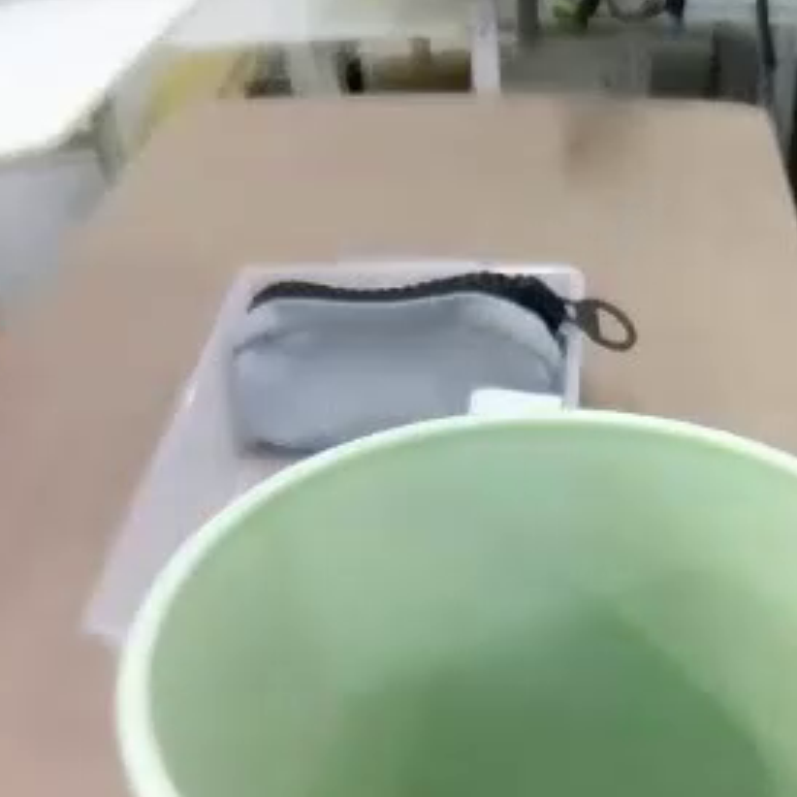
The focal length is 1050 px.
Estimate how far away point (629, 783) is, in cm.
15.7
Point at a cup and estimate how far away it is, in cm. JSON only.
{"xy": [557, 746], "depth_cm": 15.6}
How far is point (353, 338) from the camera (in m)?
0.574
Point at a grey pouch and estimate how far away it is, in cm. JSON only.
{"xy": [333, 362], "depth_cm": 58.0}
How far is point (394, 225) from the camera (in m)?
0.782
